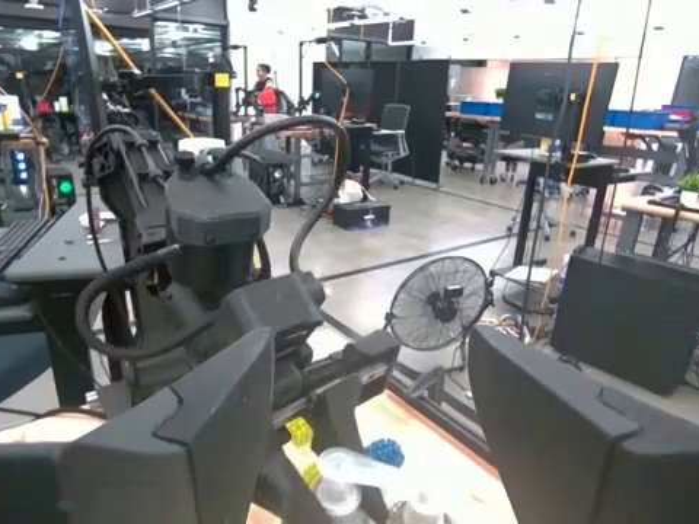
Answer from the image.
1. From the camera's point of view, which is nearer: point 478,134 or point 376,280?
Point 376,280.
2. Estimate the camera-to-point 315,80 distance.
Approximately 5.36 m.
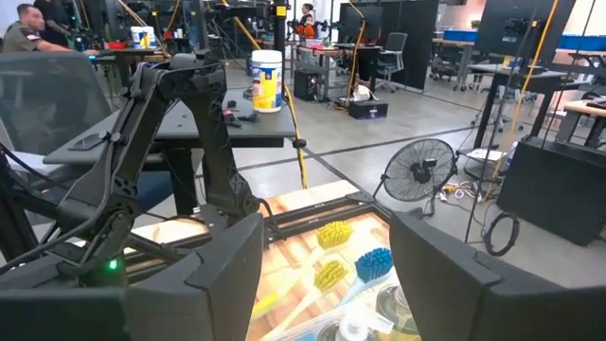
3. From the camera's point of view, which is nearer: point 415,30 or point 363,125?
Point 363,125.
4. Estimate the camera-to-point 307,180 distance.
Approximately 2.85 m.
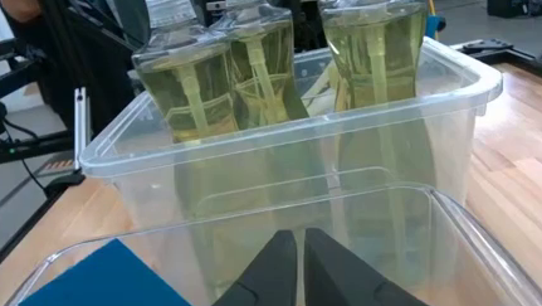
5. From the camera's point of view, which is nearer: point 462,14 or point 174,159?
Point 174,159.
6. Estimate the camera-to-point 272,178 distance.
Approximately 0.24 m.
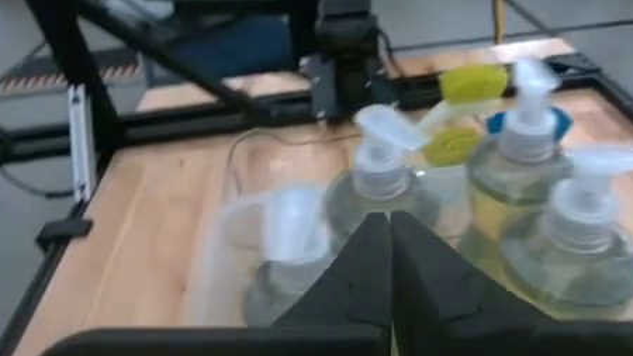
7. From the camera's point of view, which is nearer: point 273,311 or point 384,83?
Point 273,311.
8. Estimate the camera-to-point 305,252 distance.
Approximately 0.18 m.
